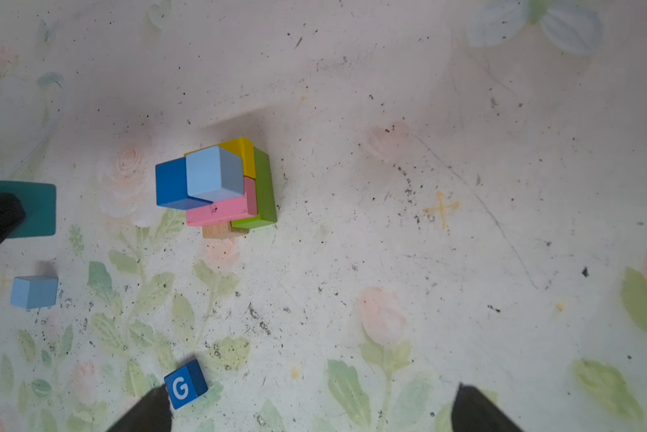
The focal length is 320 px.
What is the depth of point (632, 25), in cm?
21.4
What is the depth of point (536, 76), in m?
0.23
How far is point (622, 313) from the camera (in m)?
0.20
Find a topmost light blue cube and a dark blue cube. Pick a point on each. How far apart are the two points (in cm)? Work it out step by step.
Topmost light blue cube: pixel (213, 165), depth ≈ 22.8 cm
Dark blue cube: pixel (174, 198), depth ≈ 23.8 cm
Difference in the image plane ≈ 3.8 cm
Depth difference = 23.8 - 22.8 = 1.0 cm
Straight-line distance = √(difference in the image plane² + depth difference²) = √(3.8² + 1.0²) = 3.9 cm
